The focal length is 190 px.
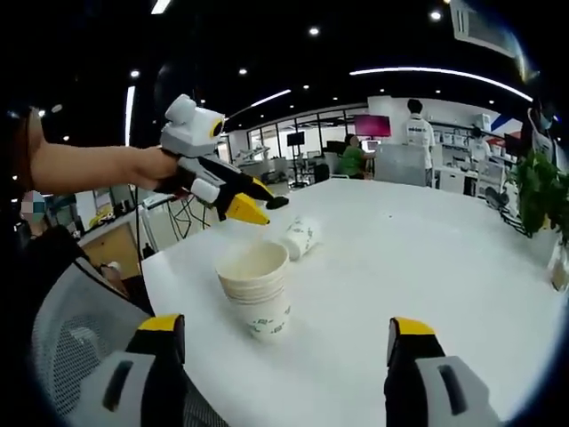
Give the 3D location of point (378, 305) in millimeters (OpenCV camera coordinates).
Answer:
(134, 110, 230)

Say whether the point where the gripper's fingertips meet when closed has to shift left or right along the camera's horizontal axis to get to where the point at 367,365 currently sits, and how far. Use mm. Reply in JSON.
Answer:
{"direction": "right", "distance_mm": 79}

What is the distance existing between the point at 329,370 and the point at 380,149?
167.9cm

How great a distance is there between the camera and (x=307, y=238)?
1.190 ft

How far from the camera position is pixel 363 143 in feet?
8.812

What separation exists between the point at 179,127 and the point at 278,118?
5.868 metres

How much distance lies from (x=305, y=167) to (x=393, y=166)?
3781 millimetres

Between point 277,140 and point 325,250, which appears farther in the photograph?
point 277,140

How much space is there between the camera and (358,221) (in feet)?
1.678

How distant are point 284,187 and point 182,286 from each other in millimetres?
4634

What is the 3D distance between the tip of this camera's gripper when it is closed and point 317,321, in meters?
0.125

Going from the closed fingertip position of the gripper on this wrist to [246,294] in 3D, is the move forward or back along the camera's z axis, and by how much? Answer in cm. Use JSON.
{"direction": "forward", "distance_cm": 3.0}

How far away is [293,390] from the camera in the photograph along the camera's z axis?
0.459ft

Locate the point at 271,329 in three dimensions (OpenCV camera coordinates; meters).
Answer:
(-0.016, 0.114, 0.191)

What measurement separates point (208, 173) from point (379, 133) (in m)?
3.066

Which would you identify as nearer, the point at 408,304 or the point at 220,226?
the point at 408,304

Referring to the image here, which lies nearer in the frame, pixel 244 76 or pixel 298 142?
pixel 244 76

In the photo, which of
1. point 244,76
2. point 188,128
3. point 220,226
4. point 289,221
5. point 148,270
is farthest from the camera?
point 244,76

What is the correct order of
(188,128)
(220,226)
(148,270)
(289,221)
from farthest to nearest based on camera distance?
(220,226), (289,221), (148,270), (188,128)

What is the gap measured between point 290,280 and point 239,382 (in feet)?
0.635

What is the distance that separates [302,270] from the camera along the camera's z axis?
338 mm

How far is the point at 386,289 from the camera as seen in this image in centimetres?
25.7

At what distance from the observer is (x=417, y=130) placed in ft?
5.237

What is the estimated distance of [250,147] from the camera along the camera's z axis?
5.483m

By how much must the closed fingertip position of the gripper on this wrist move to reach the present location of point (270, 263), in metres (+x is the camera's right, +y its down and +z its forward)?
(-0.028, -0.016, 0.081)

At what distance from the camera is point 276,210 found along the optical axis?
700 millimetres

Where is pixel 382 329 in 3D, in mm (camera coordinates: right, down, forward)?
(124, 128, 191)
